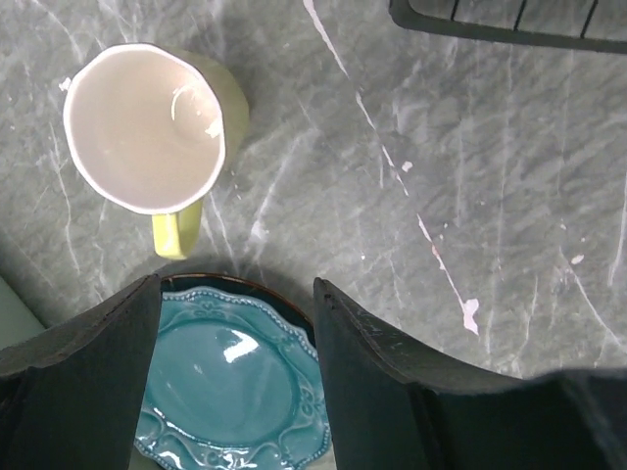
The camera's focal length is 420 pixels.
Direction to move the gripper sideways, toward the teal plate seen at (231, 416): left.
Looking at the gripper, you'd find the pale yellow mug seen at (157, 105) off to the left in this shot.
Vertical direction of the teal plate seen at (231, 416) from the pale yellow mug seen at (157, 105) in the frame: down
